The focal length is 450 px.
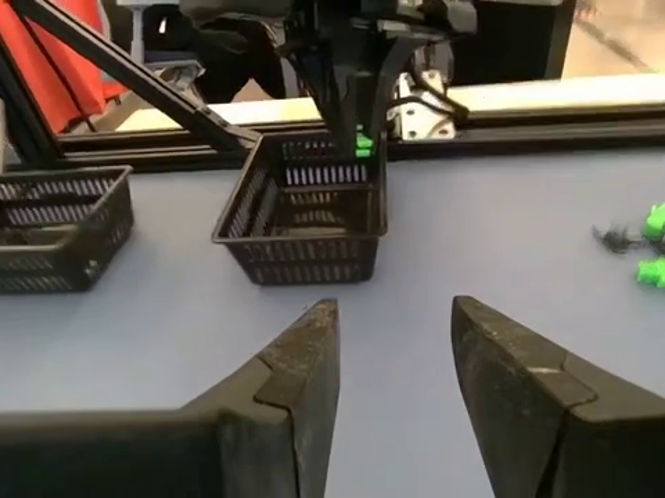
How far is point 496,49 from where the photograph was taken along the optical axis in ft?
6.92

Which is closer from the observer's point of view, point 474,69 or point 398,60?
point 398,60

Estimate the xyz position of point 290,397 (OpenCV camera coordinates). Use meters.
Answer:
(-0.006, 0.020, 0.062)

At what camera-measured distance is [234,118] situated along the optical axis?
1.876 feet

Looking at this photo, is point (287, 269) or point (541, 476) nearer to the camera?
point (541, 476)

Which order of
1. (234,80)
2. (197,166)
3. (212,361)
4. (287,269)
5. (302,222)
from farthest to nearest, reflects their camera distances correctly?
(234,80) → (197,166) → (302,222) → (287,269) → (212,361)

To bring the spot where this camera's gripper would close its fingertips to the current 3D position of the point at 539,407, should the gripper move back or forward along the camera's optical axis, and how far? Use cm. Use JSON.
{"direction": "back", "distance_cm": 4.4}

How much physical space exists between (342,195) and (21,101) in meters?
0.34

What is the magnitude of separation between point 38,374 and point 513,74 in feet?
7.69

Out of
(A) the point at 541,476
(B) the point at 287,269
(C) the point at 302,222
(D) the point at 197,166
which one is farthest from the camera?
(D) the point at 197,166

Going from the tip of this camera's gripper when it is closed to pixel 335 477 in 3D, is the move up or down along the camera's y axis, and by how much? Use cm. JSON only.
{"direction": "down", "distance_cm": 9.1}

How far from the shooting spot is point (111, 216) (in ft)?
1.18

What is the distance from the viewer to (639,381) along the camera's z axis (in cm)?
23.2

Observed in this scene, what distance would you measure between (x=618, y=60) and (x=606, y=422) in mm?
3458

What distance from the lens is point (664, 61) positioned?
265.2 centimetres

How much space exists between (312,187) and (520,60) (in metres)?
2.11

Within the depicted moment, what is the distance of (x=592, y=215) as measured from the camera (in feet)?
1.13

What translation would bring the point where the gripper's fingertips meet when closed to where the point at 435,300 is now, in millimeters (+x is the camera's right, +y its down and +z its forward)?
(53, 16, 187)

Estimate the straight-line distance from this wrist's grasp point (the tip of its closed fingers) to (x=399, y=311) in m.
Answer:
0.19

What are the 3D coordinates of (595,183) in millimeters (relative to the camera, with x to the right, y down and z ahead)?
(226, -57, 377)

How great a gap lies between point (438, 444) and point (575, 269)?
0.539 feet

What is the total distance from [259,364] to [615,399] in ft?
0.17

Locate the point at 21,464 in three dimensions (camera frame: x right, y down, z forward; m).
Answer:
(-0.024, 0.017, 0.036)

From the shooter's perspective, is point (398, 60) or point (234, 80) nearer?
point (398, 60)

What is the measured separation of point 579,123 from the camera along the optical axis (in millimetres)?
443

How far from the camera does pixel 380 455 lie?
0.720ft

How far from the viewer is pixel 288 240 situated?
0.28 m
